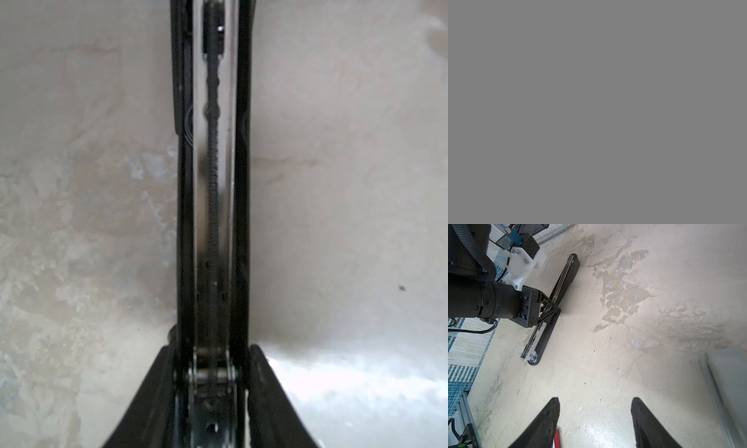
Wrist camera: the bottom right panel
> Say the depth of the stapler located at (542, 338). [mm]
328 mm
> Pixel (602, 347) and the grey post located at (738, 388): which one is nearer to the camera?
the grey post located at (738, 388)
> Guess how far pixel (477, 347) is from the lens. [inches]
23.2 in
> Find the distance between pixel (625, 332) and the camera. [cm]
21.2 cm
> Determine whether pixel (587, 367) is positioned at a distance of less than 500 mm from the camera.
yes
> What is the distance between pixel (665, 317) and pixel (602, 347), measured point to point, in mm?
109 mm
